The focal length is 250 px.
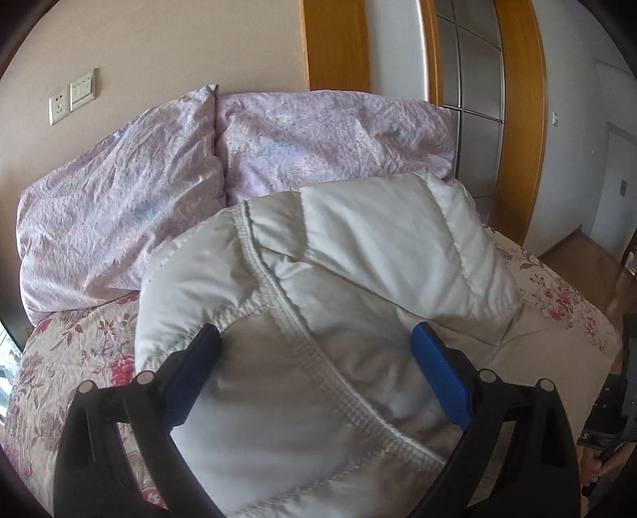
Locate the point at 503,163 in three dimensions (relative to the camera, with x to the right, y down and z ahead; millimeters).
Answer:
(1166, -606, 1112)

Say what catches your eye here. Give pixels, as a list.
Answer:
- puffy off-white jacket [339,303]
- wall socket [59,108]

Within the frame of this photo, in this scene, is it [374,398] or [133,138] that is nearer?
[374,398]

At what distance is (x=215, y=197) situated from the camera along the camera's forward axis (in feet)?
1.300

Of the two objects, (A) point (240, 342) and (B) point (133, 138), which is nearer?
(A) point (240, 342)

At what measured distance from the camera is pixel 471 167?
1101mm

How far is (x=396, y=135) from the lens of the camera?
0.434 m

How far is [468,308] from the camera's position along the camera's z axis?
125 mm

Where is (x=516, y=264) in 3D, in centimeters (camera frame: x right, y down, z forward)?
(40.8, 0.9, 37.8)

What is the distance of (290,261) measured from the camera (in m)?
0.140

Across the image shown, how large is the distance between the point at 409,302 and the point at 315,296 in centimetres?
5.3

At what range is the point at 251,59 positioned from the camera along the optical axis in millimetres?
388

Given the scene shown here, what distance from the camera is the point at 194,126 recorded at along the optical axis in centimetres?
34.7

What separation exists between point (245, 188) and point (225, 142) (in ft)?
0.308

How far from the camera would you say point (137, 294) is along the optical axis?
357 millimetres

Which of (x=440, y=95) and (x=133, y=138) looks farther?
(x=440, y=95)

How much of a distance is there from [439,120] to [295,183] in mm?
419

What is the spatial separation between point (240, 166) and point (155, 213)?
173mm
